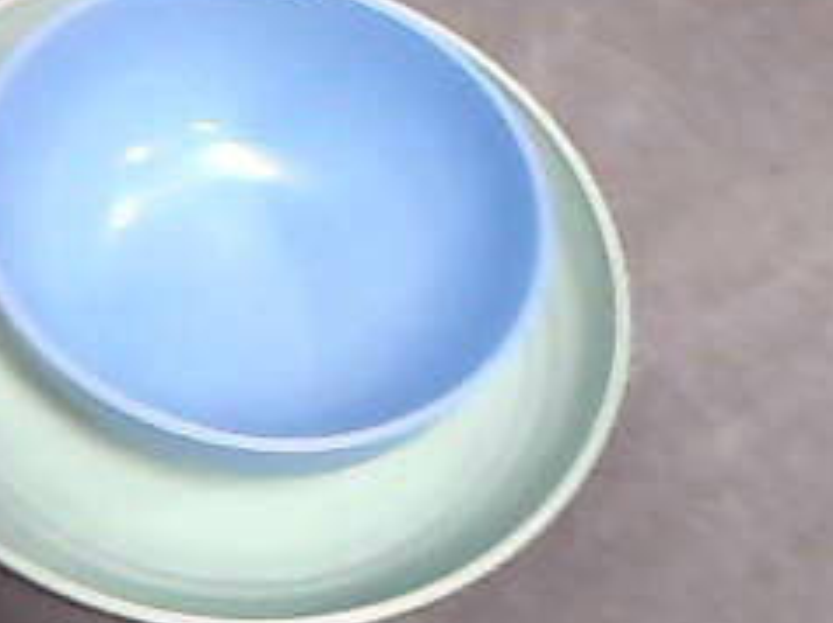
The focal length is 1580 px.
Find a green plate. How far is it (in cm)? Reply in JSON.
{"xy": [138, 537], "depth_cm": 37.8}
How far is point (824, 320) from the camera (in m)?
0.465
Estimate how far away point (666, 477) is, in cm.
42.9
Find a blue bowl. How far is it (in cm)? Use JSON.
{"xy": [257, 208], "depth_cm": 43.1}
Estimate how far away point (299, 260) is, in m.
0.428
